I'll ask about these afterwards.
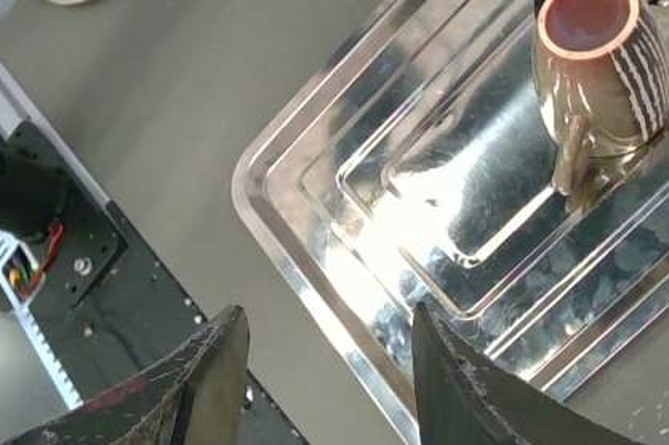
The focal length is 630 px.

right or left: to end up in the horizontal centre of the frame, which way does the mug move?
Left.
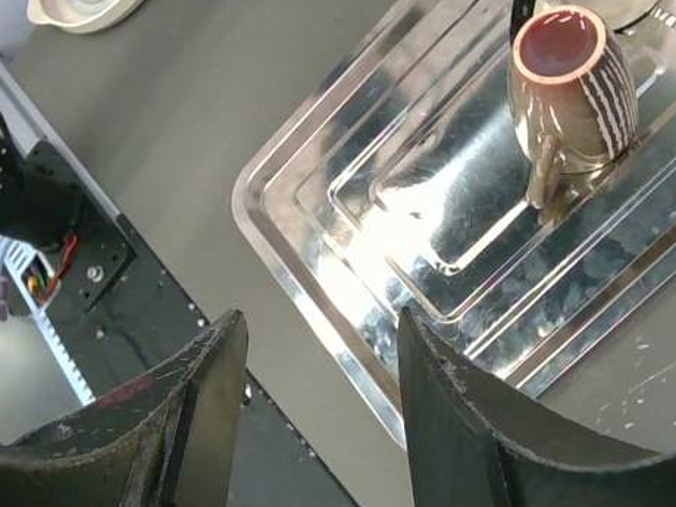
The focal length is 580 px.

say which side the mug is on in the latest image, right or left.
Right.
